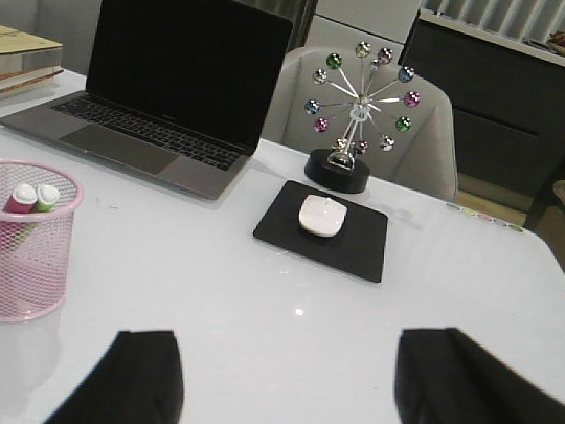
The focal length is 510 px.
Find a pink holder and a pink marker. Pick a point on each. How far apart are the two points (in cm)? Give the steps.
Pink holder: at (13, 255), depth ≈ 36.9 cm
Pink marker: at (22, 199), depth ≈ 34.2 cm
Offset in the image plane ≈ 4.3 cm
Depth offset = 36.9 - 34.2 = 2.7 cm
Distance = √(offset in the image plane² + depth offset²) = √(4.3² + 2.7²) = 5.1 cm
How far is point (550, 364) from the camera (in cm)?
55.7
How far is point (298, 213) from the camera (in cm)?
70.0
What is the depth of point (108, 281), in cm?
47.4
